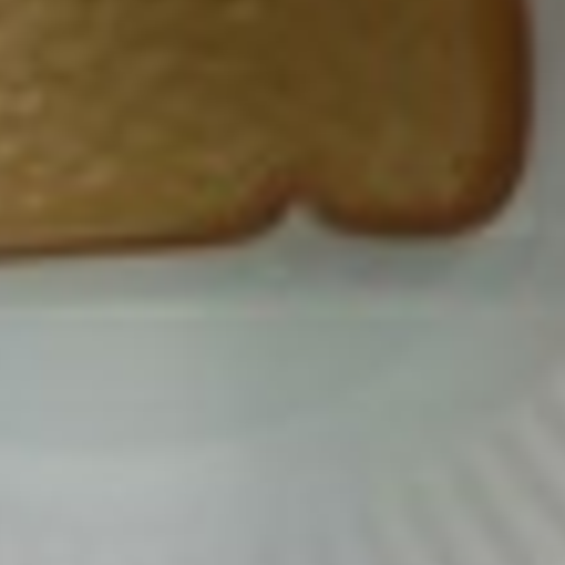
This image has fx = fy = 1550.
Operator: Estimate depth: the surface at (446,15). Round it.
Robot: roughly 18 centimetres
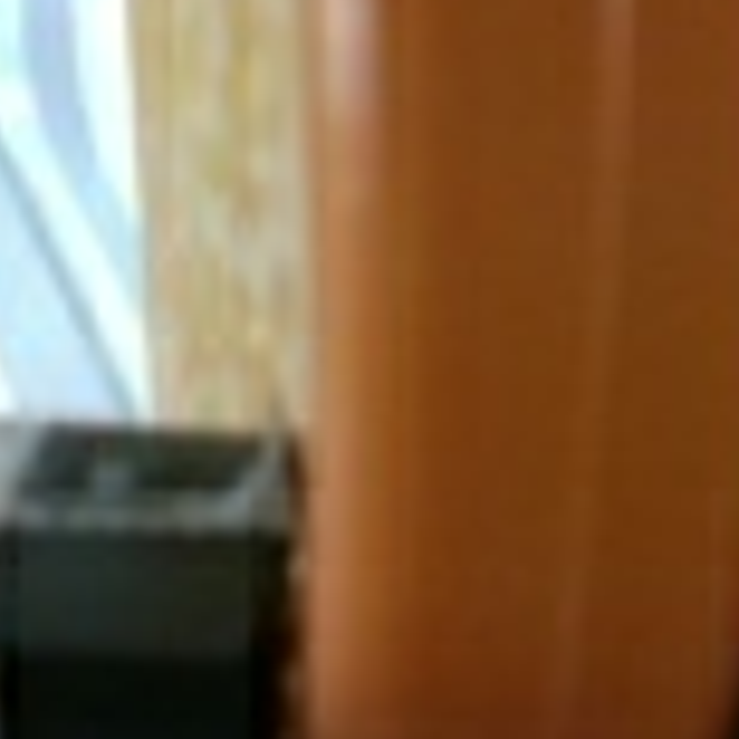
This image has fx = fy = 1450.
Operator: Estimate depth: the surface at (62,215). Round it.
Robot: roughly 15 centimetres
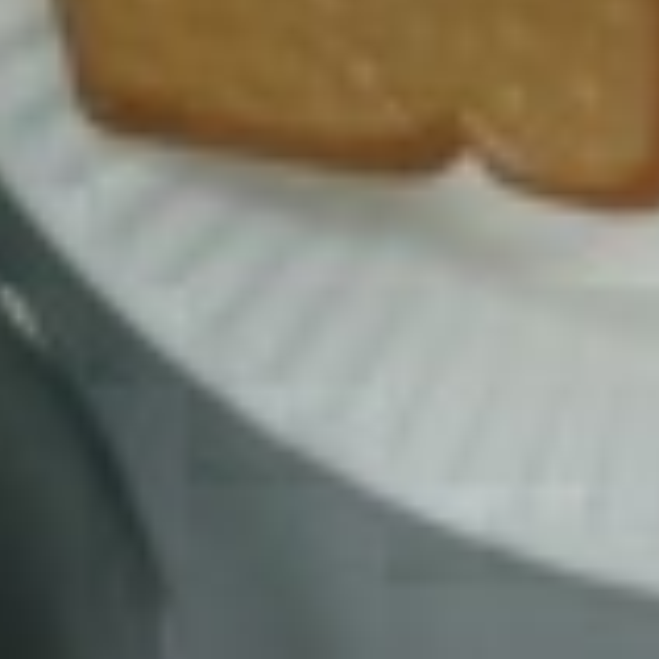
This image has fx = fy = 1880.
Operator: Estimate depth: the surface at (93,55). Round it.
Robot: roughly 22 centimetres
